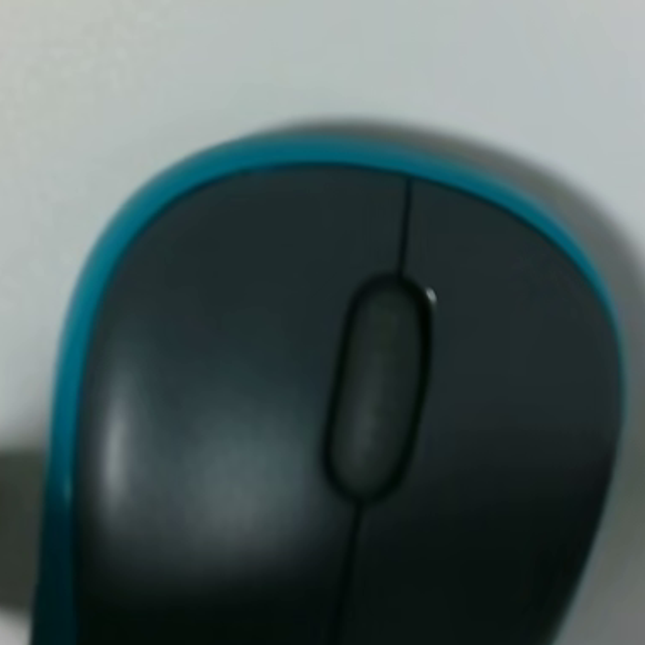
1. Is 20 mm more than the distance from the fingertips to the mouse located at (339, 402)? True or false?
false
